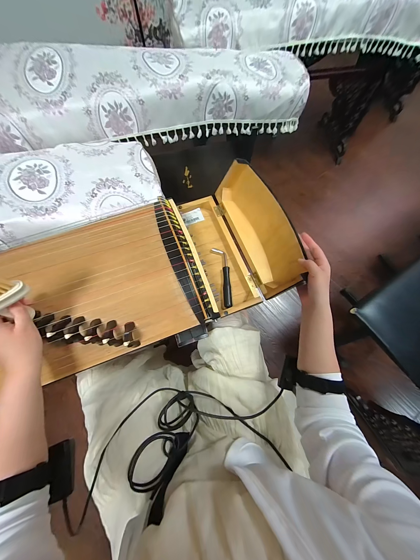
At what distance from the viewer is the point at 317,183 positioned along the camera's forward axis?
1369 mm

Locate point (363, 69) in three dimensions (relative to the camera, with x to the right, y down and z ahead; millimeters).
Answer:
(713, -980, 906)

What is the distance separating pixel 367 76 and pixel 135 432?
1.68 m

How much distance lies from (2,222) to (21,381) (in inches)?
14.12

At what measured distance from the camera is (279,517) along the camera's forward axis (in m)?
0.19

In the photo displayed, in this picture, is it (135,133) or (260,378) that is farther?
(135,133)

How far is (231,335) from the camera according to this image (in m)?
0.51

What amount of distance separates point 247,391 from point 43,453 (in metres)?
0.35

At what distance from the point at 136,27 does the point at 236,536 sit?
2.04m

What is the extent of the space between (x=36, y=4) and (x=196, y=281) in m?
1.69

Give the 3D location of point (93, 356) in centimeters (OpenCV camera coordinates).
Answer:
(-23.1, 15.1, 38.3)

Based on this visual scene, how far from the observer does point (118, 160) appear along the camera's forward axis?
0.55 metres

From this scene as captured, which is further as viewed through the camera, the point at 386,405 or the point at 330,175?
the point at 330,175

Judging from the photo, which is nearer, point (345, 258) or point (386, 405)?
point (386, 405)

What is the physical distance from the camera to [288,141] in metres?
1.35

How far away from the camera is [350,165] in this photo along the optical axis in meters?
1.61

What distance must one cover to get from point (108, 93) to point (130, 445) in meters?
0.88

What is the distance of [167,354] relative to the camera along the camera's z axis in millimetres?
870

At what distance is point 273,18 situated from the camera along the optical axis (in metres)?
0.69

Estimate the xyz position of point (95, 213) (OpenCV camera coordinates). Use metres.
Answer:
(-0.292, -0.169, 0.496)

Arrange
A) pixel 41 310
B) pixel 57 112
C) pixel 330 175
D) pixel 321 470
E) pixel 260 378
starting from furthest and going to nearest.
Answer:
pixel 330 175 > pixel 57 112 > pixel 260 378 > pixel 41 310 > pixel 321 470

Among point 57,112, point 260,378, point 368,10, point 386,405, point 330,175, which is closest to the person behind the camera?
point 260,378

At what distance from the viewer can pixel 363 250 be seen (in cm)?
132.1
